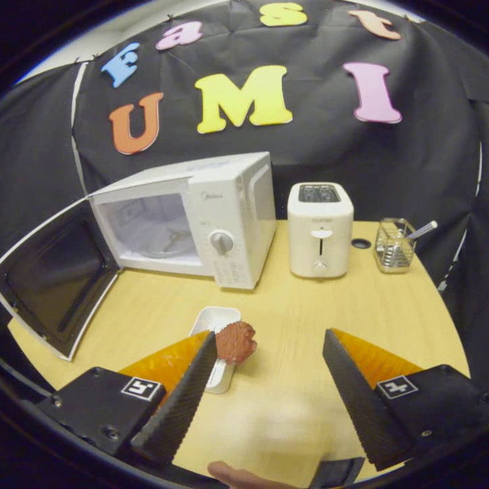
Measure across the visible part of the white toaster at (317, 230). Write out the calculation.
True size: about 12.4 cm
Edge pixels: (288, 230), (352, 230)
Size in pixels = 352 - 288 = 64 px
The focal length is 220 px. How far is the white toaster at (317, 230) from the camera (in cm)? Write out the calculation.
Distance from the camera = focal length * true size / size in pixels = 220 * 12.4 / 64 = 42.6 cm
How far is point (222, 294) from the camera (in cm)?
43.2
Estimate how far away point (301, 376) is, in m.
0.254
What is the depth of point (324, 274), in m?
0.440
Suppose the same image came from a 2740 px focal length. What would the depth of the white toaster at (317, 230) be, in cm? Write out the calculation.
Distance from the camera = focal length * true size / size in pixels = 2740 * 12.4 / 64 = 530.9 cm
